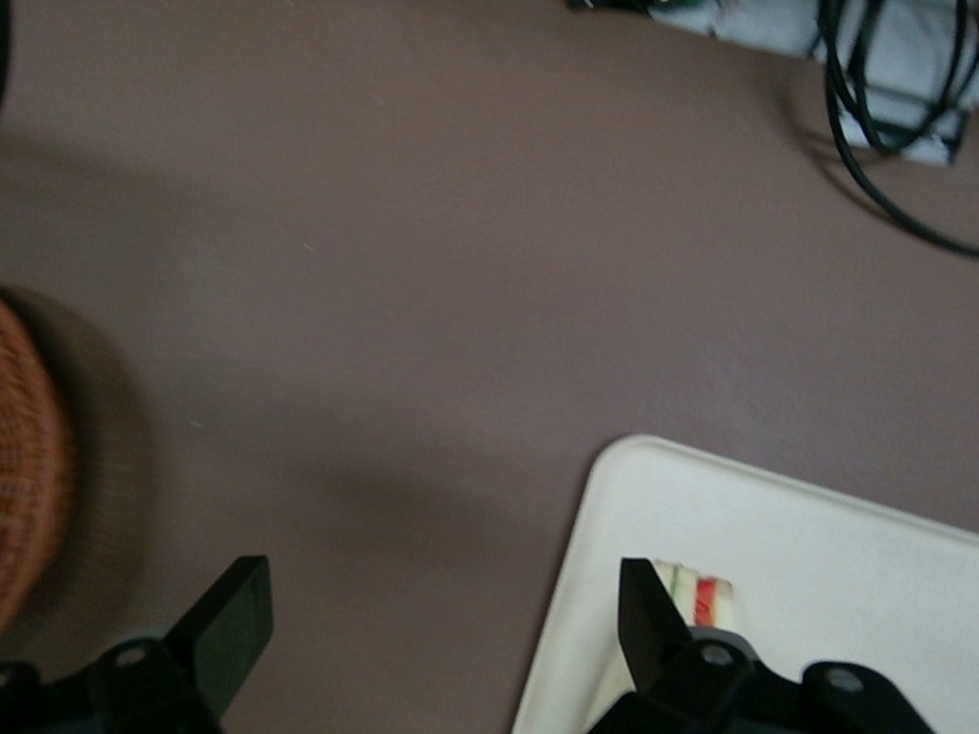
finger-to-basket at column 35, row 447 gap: 31 centimeters
